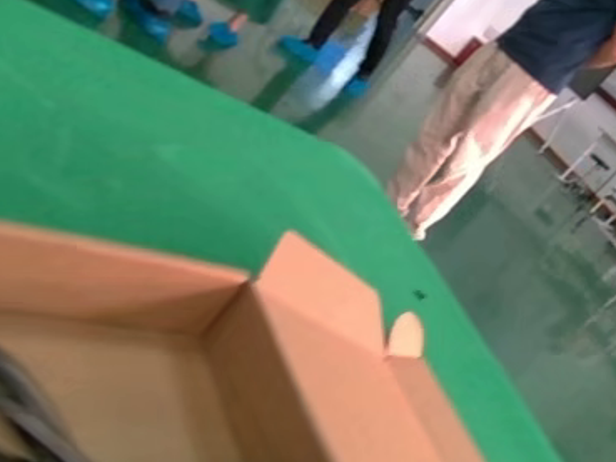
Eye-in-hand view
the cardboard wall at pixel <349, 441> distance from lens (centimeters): 33.9
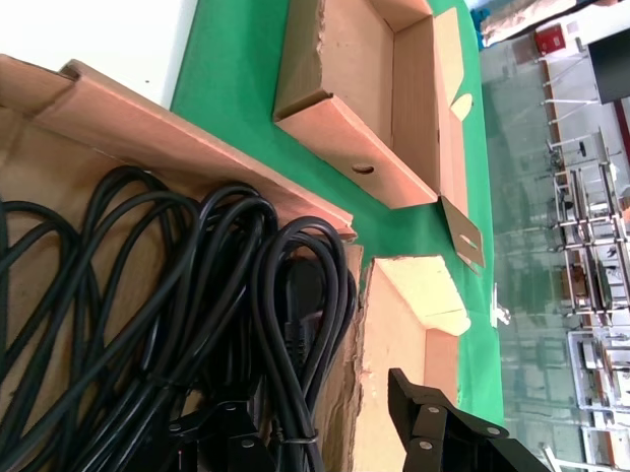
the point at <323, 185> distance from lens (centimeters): 32.3
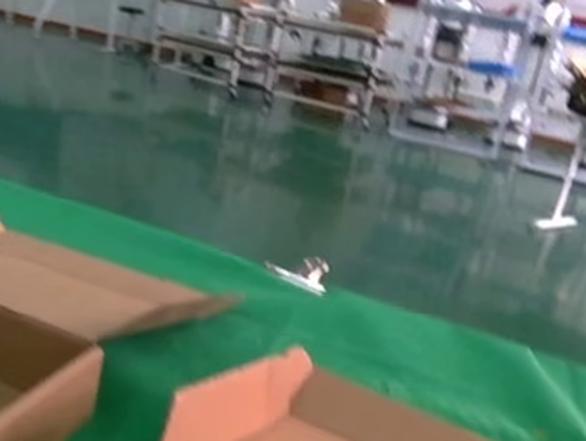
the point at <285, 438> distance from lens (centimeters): 44.7
